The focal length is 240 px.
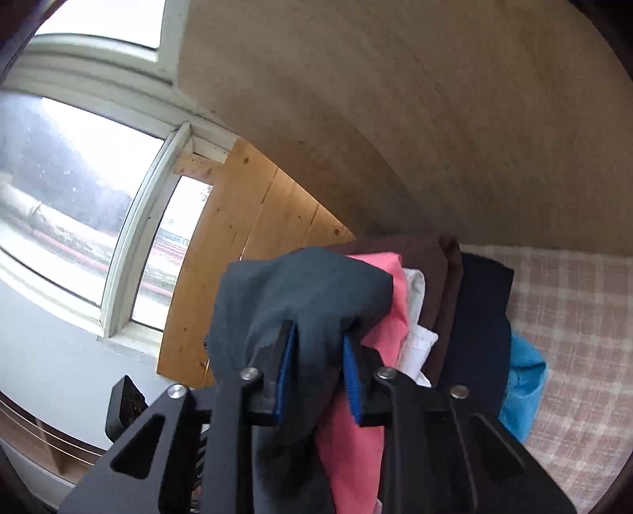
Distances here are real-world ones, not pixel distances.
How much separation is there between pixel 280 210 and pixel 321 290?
31.7 cm

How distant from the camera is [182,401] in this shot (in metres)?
0.058

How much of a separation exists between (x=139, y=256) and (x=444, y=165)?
1.480 feet

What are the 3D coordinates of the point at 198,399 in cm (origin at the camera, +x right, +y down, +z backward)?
(-4.1, 4.7, -6.6)

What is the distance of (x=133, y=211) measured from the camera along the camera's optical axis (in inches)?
12.45

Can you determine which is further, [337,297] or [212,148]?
[212,148]

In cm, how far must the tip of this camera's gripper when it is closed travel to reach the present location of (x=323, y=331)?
2.6

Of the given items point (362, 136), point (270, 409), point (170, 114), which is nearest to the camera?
point (270, 409)

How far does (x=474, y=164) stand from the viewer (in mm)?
117

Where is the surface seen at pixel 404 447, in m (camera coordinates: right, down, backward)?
(0.021, 0.046, -0.044)

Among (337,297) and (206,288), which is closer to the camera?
(337,297)

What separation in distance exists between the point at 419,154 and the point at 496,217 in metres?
0.075

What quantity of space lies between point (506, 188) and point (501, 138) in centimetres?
3.7

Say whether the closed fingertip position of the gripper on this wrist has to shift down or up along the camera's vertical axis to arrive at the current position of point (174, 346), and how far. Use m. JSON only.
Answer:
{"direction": "down", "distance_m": 0.108}

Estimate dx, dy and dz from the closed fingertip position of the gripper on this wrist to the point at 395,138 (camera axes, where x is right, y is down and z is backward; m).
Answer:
(0.051, -0.119, -0.011)

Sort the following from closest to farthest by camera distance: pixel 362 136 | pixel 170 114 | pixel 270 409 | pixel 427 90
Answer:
pixel 270 409
pixel 427 90
pixel 362 136
pixel 170 114

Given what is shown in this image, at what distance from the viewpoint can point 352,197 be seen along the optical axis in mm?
243

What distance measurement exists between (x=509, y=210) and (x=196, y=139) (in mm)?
473

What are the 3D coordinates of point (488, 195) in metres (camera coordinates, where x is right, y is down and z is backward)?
(0.115, -0.046, -0.130)

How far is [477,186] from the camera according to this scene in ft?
0.428

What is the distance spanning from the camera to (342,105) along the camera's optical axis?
0.137 m

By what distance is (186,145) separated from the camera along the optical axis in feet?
1.179

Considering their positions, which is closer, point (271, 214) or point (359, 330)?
point (359, 330)

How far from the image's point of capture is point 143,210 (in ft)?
1.055

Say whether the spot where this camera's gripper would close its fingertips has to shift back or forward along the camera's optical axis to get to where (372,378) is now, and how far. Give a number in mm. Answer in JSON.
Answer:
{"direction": "back", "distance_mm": 55}

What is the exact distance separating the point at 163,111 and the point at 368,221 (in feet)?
1.336

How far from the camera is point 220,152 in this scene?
381 mm
